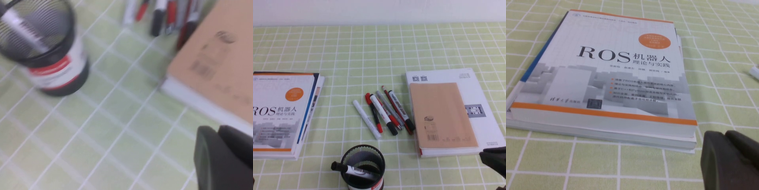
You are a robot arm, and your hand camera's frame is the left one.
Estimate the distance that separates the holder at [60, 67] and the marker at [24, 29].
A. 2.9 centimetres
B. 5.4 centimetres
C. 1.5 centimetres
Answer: B. 5.4 centimetres
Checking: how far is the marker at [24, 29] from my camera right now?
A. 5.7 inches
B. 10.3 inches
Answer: B. 10.3 inches
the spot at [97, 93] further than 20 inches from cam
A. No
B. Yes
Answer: A. No
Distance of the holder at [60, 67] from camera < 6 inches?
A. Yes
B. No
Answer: B. No
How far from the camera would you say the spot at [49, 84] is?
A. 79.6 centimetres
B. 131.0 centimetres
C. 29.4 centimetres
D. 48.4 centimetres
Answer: C. 29.4 centimetres
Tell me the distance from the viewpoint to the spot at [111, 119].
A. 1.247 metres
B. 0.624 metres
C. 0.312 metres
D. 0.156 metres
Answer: C. 0.312 metres
